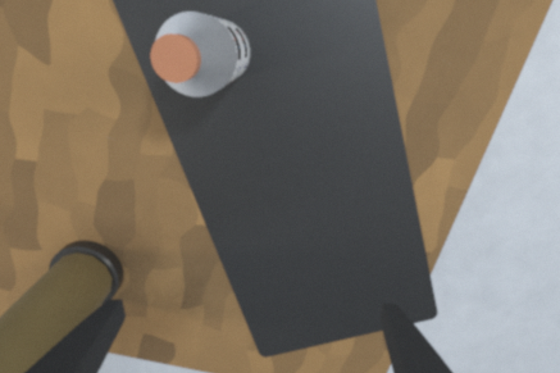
To center on the bottle at [212, 48], the arm must translate left.
Depth-wise, along the approach, the bottle at [212, 48] lies in front of the fingers by 229 mm.
The horizontal offset in the image from the tool tip to the spot at [381, 158] is 116 mm right.
The three-part move needed to put the fingertips on the spot at [355, 71] is 79 mm right, 12 mm up and 385 mm forward.
To line up with the spot at [417, 178], the gripper must shift right.
To be level with the spot at [417, 178], the gripper must still advance 379 mm.
